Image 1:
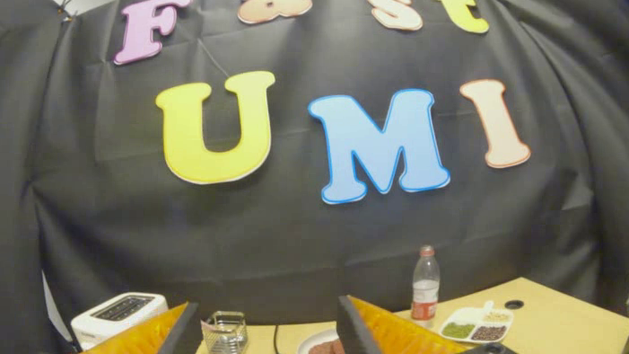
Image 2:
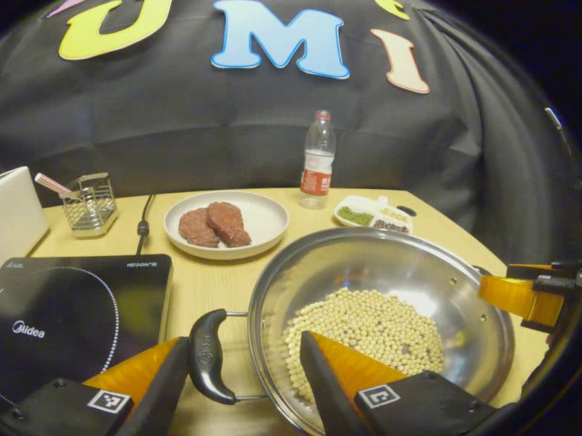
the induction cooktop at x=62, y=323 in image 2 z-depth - 11.3cm
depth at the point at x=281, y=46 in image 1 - 81.9cm
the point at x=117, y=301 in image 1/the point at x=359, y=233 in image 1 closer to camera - the point at x=117, y=301 in image 1
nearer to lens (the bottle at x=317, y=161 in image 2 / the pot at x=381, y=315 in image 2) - the pot
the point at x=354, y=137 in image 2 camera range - 61.7cm
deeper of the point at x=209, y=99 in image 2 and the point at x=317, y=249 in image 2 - the point at x=209, y=99 in image 2
